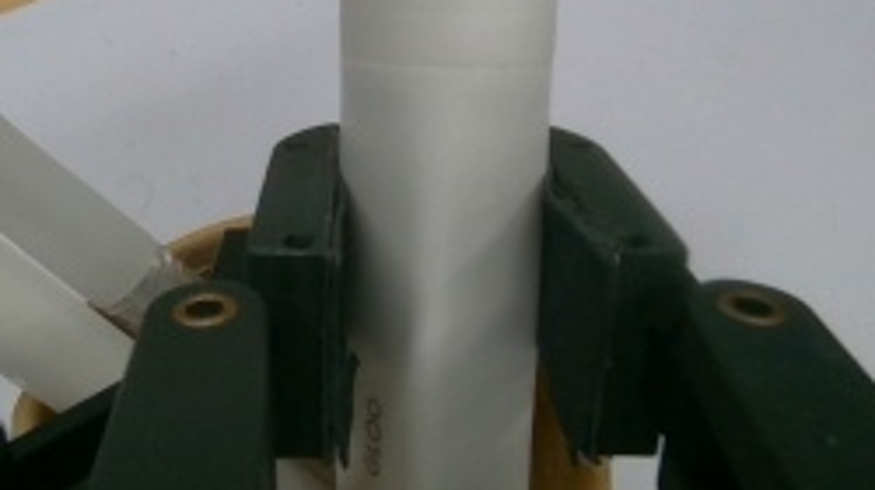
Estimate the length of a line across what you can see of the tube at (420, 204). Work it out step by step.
Actual size ≈ 2.1 cm
Opposite edges: (353, 204), (538, 205)
Size in pixels = √((538 - 353)² + (205 - 204)²) = 185 px
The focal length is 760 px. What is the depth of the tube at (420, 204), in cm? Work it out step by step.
Depth = focal length × actual size / size in pixels = 760 × 2.1 / 185 = 8.6 cm
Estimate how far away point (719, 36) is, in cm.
25.3
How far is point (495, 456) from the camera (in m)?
0.090
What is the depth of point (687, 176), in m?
0.218
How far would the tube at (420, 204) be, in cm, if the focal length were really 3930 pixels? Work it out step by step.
Depth = focal length × actual size / size in pixels = 3930 × 2.1 / 185 = 44.6 cm
